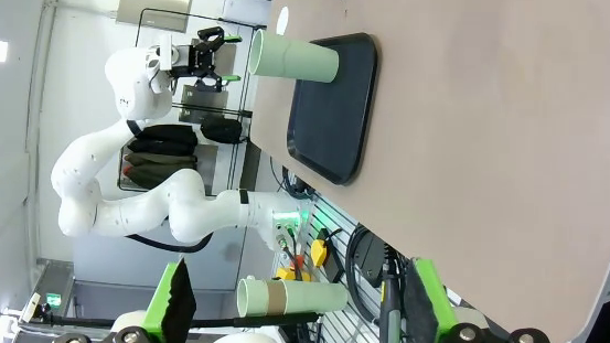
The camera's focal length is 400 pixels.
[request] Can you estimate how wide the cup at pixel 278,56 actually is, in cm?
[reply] approx. 7.2 cm
